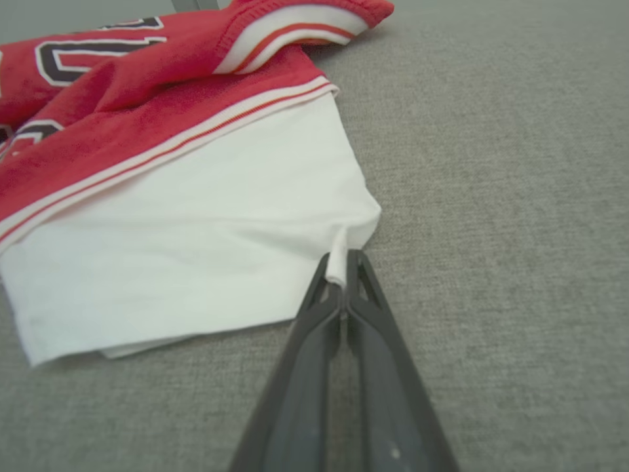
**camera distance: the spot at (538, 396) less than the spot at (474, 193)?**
Yep.

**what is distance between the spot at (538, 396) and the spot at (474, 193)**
0.068 meters.

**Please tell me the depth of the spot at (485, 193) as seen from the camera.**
0.115 meters.

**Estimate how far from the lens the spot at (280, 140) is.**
0.142 meters.

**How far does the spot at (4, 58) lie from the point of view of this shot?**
0.152 meters.

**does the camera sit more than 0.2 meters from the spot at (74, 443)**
Nope.

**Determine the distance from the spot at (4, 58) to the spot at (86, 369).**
0.157 meters.

